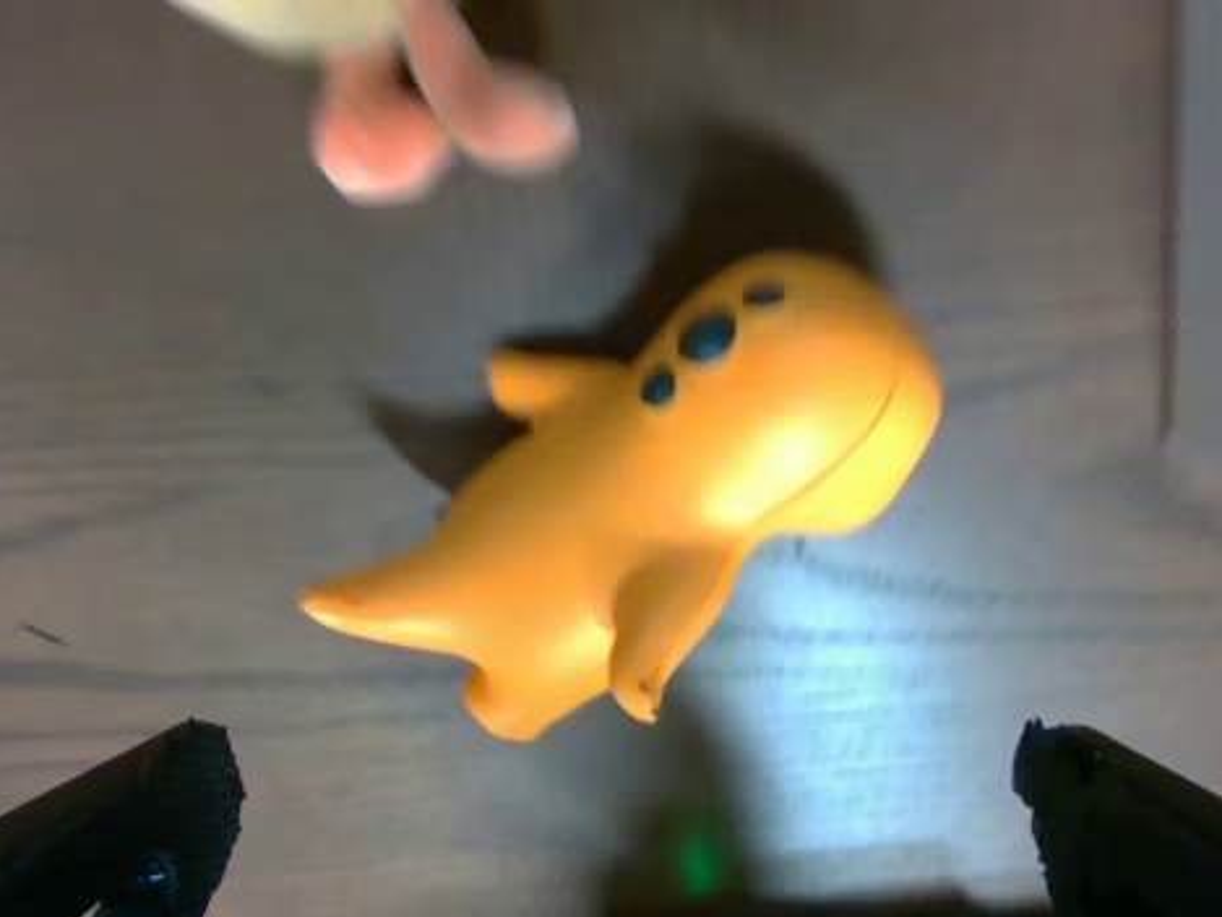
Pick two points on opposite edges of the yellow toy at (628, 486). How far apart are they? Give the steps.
True span ≈ 12.4 cm
Edge pixels: (447, 653), (858, 276)
Span in pixels = √((858 - 447)² + (653 - 276)²) = 558 px
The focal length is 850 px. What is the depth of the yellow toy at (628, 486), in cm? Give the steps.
Distance from the camera = focal length · true span / span in pixels = 850 · 12.4 / 558 = 18.9 cm
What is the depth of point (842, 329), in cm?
17.1
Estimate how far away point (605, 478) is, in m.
0.186
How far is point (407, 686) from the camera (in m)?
0.273
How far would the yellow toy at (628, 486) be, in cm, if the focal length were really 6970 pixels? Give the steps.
Distance from the camera = focal length · true span / span in pixels = 6970 · 12.4 / 558 = 154.9 cm
